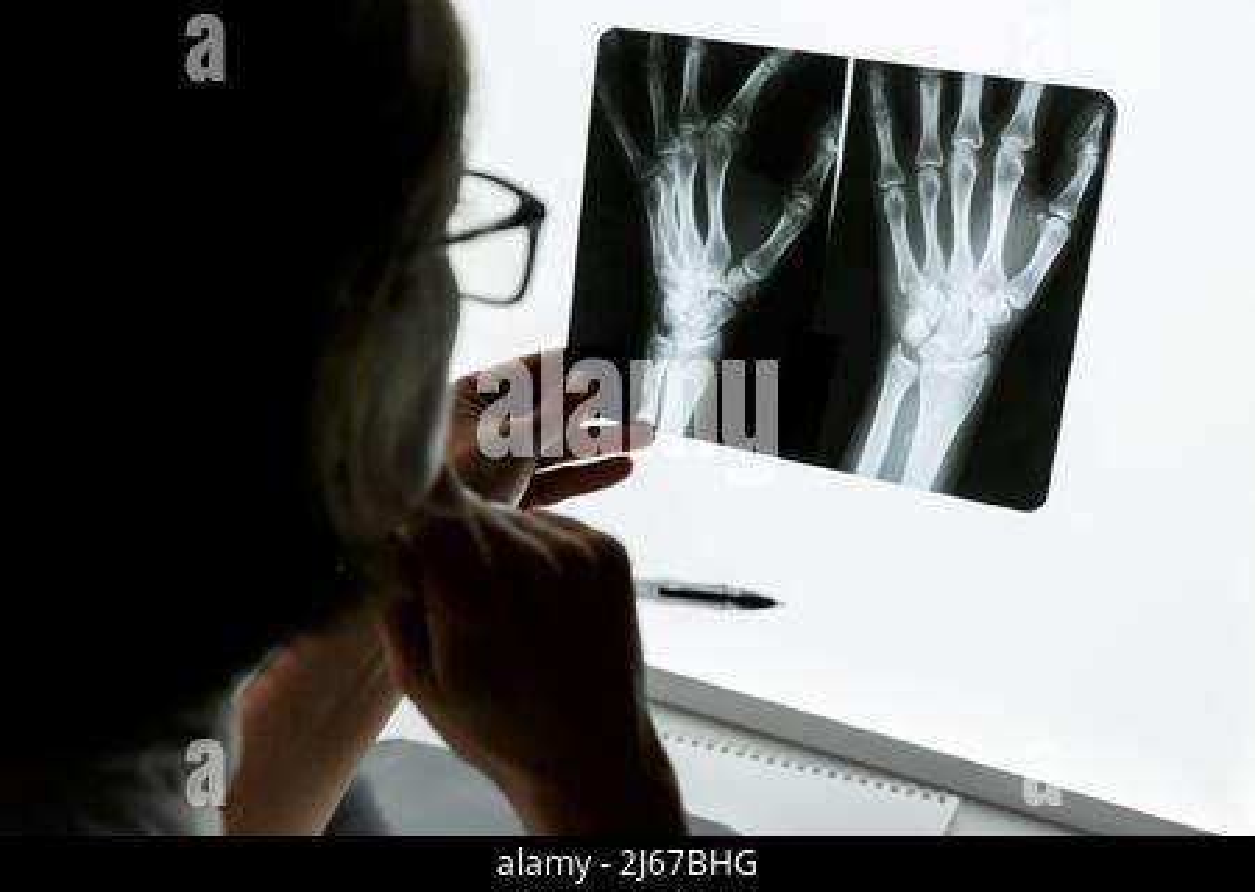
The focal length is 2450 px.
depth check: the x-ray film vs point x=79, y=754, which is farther The x-ray film.
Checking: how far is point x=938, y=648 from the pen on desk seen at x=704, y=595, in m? 0.16 m.
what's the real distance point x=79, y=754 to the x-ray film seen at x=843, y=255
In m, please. 0.61 m.
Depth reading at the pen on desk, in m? 1.56 m.
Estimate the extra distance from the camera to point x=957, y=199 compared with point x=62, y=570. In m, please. 0.42 m.
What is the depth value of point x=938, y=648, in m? 1.50 m.
